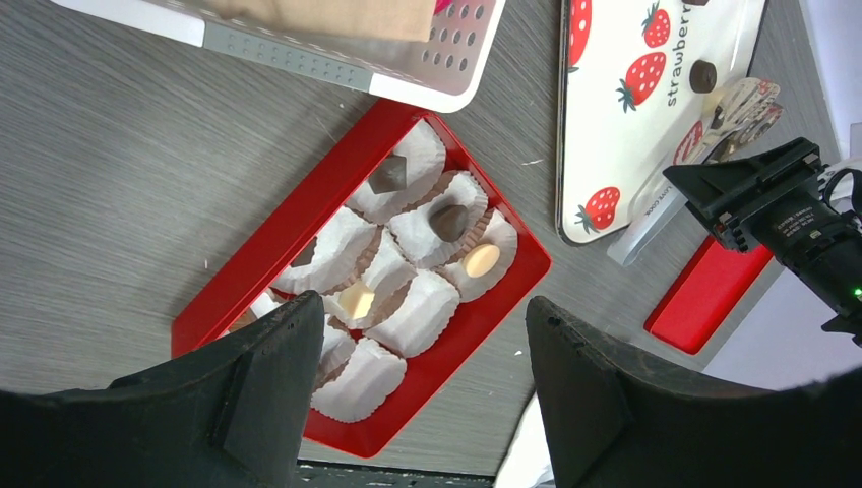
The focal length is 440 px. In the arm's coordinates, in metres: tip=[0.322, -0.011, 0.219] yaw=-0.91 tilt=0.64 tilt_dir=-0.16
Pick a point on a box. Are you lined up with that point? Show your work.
Box: pixel (333, 180)
Going straight down, the gripper lands at: (290, 161)
Offset right in the image: about 0.019 m
Offset up in the image: about -0.006 m
Image right, in the arm's axes = (cos(yaw), sin(yaw)) = (cos(-0.91), sin(-0.91)) = (0.614, -0.790)
Image up, in the arm's axes = (-sin(yaw), cos(yaw)) = (0.790, 0.614)
Move = offset right * image right + offset up * image up = 0.019 * (0.614, -0.790) + (-0.006) * (0.790, 0.614) = (0.007, -0.019) m
New position = tip + move = (0.322, -0.011) + (0.007, -0.019) = (0.329, -0.030) m
Distance to move = sqrt(0.007^2 + (-0.019)^2) = 0.02025 m
Lined up (within 0.02 m)? 0.02025 >= 0.02, so no
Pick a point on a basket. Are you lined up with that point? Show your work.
Basket: pixel (357, 70)
Going straight down, the gripper lands at: (290, 161)
Offset right in the image: about 0.023 m
Offset up in the image: about 0.064 m
Image right, in the arm's axes = (cos(yaw), sin(yaw)) = (cos(-0.91), sin(-0.91)) = (0.614, -0.790)
Image up, in the arm's axes = (-sin(yaw), cos(yaw)) = (0.790, 0.614)
Move = offset right * image right + offset up * image up = 0.023 * (0.614, -0.790) + 0.064 * (0.790, 0.614) = (0.065, 0.021) m
New position = tip + move = (0.322, -0.011) + (0.065, 0.021) = (0.387, 0.010) m
Distance to move = sqrt(0.065^2 + 0.021^2) = 0.068 m
Lined up (within 0.02 m)? 0.068 >= 0.02, so no
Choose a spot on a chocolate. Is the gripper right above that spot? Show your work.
Chocolate: pixel (447, 223)
Going straight down, the gripper lands at: (290, 161)
Offset right in the image: about 0.119 m
Offset up in the image: about -0.063 m
Image right, in the arm's axes = (cos(yaw), sin(yaw)) = (cos(-0.91), sin(-0.91)) = (0.614, -0.790)
Image up, in the arm's axes = (-sin(yaw), cos(yaw)) = (0.790, 0.614)
Move = offset right * image right + offset up * image up = 0.119 * (0.614, -0.790) + (-0.063) * (0.790, 0.614) = (0.023, -0.133) m
New position = tip + move = (0.322, -0.011) + (0.023, -0.133) = (0.345, -0.144) m
Distance to move = sqrt(0.023^2 + (-0.133)^2) = 0.135 m
Lined up (within 0.02 m)? 0.135 >= 0.02, so no
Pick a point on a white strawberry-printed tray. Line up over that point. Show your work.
White strawberry-printed tray: pixel (632, 114)
Going straight down, the gripper lands at: (290, 161)
Offset right in the image: about 0.339 m
Offset up in the image: about 0.009 m
Image right, in the arm's axes = (cos(yaw), sin(yaw)) = (cos(-0.91), sin(-0.91)) = (0.614, -0.790)
Image up, in the arm's axes = (-sin(yaw), cos(yaw)) = (0.790, 0.614)
Move = offset right * image right + offset up * image up = 0.339 * (0.614, -0.790) + 0.009 * (0.790, 0.614) = (0.215, -0.262) m
New position = tip + move = (0.322, -0.011) + (0.215, -0.262) = (0.537, -0.273) m
Distance to move = sqrt(0.215^2 + (-0.262)^2) = 0.339 m
Lined up already (within 0.02 m)? 0.339 >= 0.02, so no
